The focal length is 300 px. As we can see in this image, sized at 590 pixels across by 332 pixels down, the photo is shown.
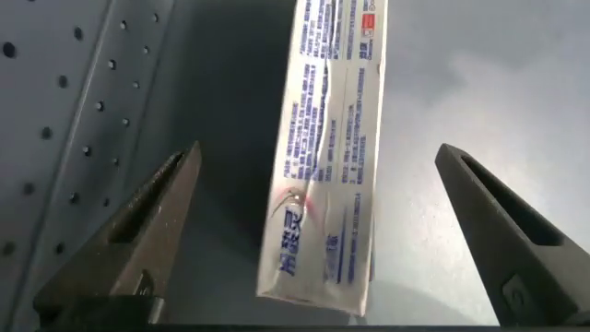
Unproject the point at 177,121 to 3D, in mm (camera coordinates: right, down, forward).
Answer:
(-71, -30, 182)

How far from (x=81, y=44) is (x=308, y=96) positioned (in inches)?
4.23

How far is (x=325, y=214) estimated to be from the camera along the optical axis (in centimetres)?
11.8

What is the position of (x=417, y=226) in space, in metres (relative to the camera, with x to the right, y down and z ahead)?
(0.065, 0.030, 0.158)

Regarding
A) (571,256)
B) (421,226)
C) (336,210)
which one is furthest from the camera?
(421,226)

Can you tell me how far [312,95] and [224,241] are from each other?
9.2cm

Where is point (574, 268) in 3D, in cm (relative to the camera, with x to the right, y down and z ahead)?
(6.5, 2.3, 6.9)

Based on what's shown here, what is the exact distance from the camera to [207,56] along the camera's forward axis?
0.189 meters

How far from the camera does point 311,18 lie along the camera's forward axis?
0.132 meters

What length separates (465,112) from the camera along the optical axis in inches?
6.68

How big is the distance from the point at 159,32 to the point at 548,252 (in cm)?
21.5

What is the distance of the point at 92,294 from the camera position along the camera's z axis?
0.062 meters

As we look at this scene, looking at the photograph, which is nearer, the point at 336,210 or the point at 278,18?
the point at 336,210

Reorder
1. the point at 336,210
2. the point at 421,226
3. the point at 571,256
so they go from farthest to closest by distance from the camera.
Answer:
the point at 421,226 → the point at 336,210 → the point at 571,256

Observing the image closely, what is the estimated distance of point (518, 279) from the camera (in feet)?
0.254

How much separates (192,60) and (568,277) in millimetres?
199

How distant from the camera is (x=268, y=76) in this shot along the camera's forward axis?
0.188 m

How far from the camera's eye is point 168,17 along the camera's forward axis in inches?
7.62

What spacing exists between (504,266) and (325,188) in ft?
0.204

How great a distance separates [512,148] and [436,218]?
0.192 feet

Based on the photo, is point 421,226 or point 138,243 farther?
point 421,226

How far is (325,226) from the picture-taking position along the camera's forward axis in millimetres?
117
